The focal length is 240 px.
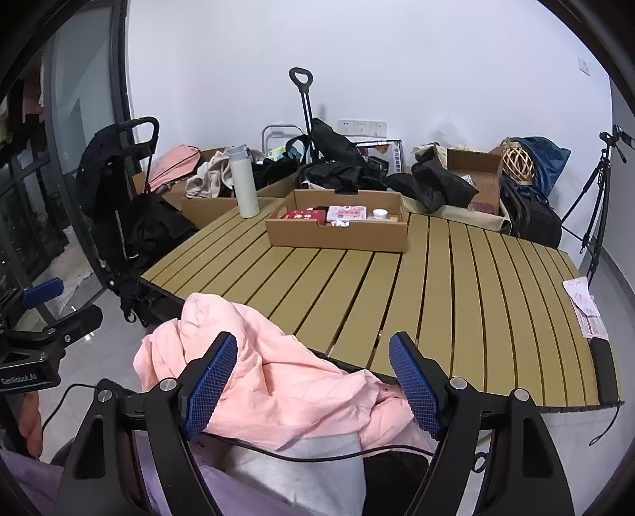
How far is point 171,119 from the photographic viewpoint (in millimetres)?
1380

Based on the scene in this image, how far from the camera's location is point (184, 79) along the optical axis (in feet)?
3.95

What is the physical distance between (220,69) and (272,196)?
42.98 inches

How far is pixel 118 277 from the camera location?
84.1cm

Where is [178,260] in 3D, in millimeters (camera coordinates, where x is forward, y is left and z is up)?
(574, 355, 25)

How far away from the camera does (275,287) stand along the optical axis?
18.03 inches

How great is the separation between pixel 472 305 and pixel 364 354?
226mm

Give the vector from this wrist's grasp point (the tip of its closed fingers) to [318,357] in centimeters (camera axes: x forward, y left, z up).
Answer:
(17.2, -0.5, -7.7)

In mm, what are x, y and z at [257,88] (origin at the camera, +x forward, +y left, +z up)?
(1124, 328, 1068)

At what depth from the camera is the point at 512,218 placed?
577 mm

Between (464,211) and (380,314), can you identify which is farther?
(464,211)

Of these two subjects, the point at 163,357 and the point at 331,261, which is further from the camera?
the point at 331,261

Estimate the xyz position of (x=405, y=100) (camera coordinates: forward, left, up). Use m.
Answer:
(0.887, -0.431, 0.798)

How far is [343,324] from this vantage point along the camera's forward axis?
0.38m

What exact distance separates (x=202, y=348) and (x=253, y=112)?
1441mm

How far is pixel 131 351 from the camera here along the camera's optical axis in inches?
35.91

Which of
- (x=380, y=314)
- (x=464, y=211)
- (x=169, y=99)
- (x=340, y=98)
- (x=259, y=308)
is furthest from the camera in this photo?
(x=169, y=99)

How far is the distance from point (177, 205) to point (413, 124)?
1.30 m

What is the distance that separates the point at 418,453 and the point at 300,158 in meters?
1.21

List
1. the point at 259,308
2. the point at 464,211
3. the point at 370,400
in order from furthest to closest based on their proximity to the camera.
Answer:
the point at 464,211 → the point at 259,308 → the point at 370,400

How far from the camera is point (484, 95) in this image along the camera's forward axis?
682 mm

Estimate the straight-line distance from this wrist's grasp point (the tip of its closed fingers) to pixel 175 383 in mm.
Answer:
77

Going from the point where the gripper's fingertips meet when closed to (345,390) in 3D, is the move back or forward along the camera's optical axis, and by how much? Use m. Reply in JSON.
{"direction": "forward", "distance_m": 0.120}

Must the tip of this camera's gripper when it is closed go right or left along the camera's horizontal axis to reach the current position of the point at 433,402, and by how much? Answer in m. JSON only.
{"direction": "right", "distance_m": 0.039}

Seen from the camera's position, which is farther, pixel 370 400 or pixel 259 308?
pixel 259 308

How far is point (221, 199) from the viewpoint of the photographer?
35.38 inches

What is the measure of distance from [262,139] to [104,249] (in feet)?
3.47
